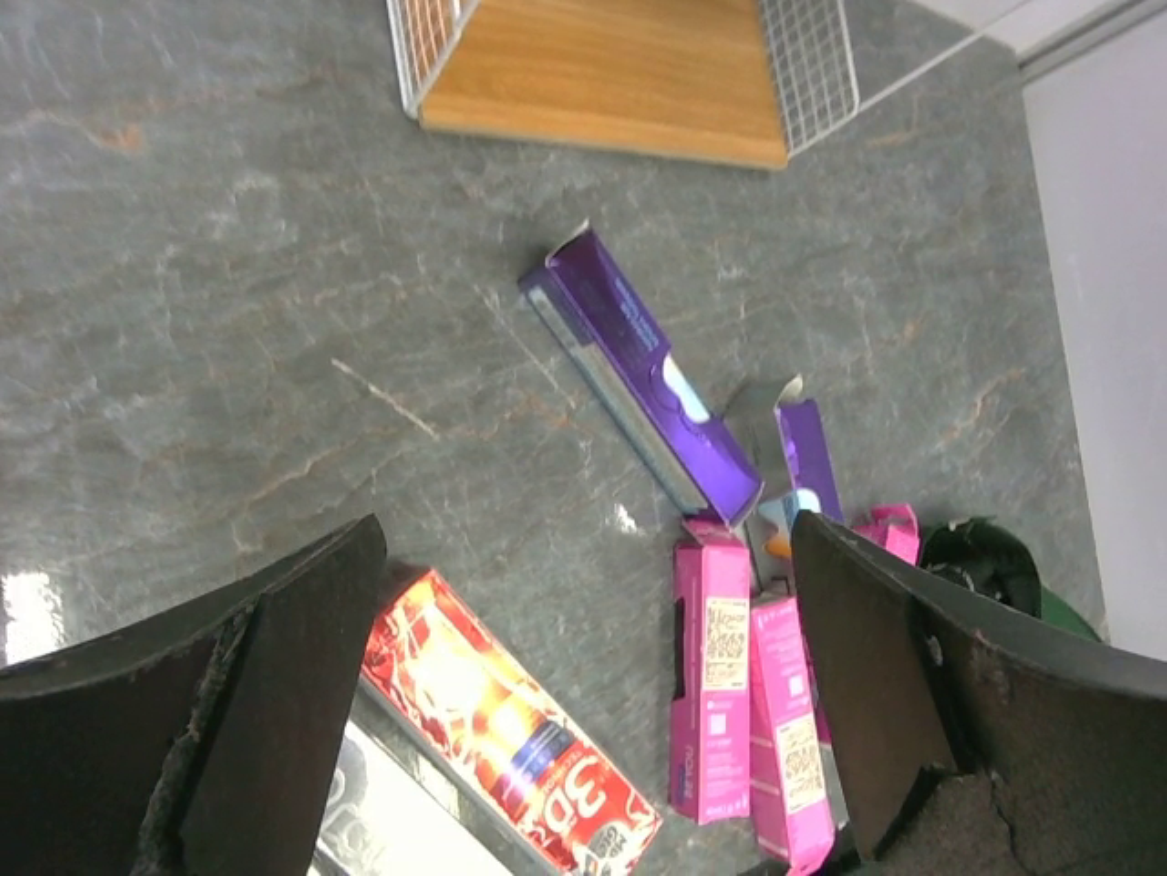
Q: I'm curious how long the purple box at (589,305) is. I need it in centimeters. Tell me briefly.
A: It measures roughly 19.1cm.
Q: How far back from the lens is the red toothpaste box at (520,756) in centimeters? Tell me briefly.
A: Somewhere near 35.2cm.
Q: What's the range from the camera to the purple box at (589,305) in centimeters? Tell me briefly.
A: It's 39.4cm away.
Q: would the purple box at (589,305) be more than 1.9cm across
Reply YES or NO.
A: YES
